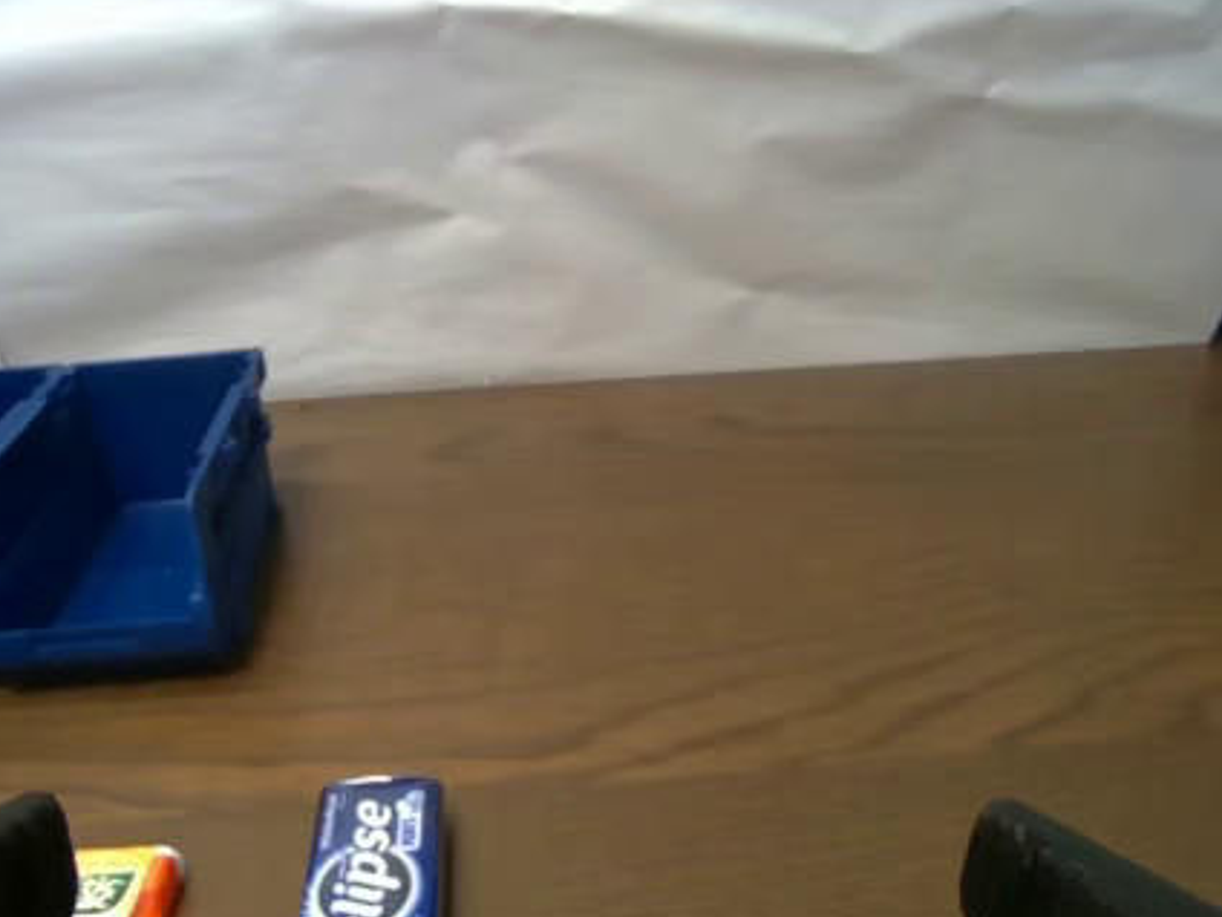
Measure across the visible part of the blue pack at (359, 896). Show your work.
Real size ≈ 3.9 cm
Edge pixels: (303, 895), (444, 898)
Size in the image = √((444 − 303)² + (898 − 895)²) = 141 px
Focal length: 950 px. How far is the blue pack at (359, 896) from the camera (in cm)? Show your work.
Distance = focal length × real size / size in the image = 950 × 3.9 / 141 = 26.3 cm
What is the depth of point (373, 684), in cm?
37.4
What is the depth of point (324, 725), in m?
0.355
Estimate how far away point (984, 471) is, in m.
0.502
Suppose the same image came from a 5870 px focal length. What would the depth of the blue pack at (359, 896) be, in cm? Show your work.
Distance = focal length × real size / size in the image = 5870 × 3.9 / 141 = 162.4 cm
